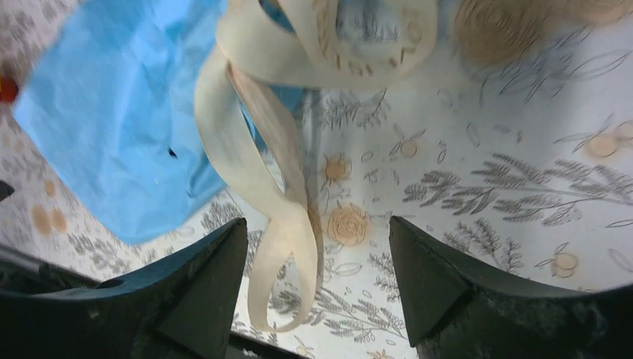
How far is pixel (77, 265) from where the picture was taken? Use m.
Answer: roughly 0.37 meters
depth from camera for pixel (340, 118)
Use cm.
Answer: roughly 20 centimeters
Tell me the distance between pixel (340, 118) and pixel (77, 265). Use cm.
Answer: roughly 37 centimeters
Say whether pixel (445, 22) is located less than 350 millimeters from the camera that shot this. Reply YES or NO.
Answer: YES
